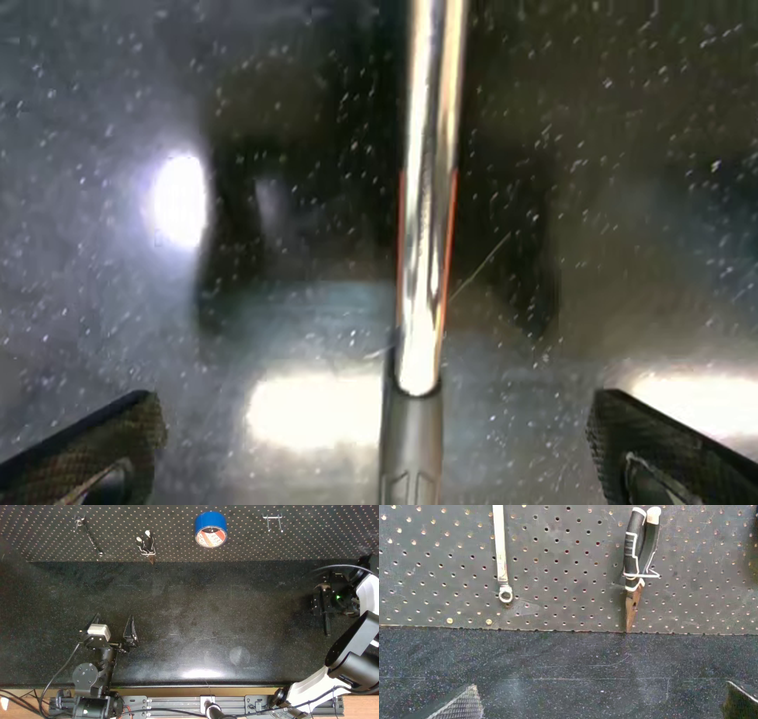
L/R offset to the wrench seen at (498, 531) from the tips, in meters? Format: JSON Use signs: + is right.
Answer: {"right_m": -0.131}
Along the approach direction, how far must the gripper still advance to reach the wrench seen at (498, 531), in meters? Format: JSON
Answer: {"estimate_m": 0.226}
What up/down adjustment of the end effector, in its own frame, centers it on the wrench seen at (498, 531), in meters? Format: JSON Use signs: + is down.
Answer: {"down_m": -0.020}
